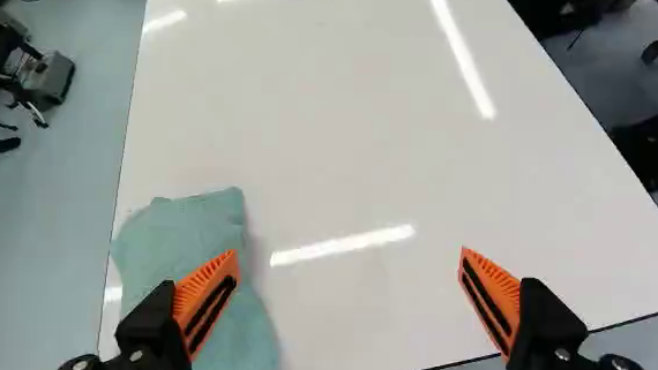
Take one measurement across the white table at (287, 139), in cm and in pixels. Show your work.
Real size ≈ 60.1 cm
Edge pixels: (121, 175), (567, 81)
Apparent size = √((567 − 121)² + (175 − 81)²) = 456 px
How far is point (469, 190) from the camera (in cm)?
29.4
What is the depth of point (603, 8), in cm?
122.5
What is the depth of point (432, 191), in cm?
30.2
